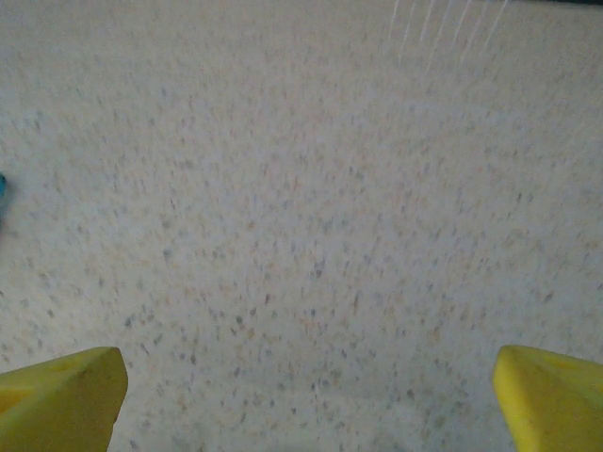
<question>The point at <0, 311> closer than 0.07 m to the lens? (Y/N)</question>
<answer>N</answer>
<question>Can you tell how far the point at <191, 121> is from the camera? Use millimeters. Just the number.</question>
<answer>238</answer>
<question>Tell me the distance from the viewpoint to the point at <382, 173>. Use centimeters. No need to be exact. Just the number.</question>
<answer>22</answer>
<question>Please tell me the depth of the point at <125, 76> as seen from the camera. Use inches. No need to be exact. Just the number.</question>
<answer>10</answer>
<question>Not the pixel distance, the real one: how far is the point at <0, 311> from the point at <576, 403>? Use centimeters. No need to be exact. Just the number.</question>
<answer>20</answer>
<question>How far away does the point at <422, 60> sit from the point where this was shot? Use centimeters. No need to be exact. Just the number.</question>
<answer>29</answer>
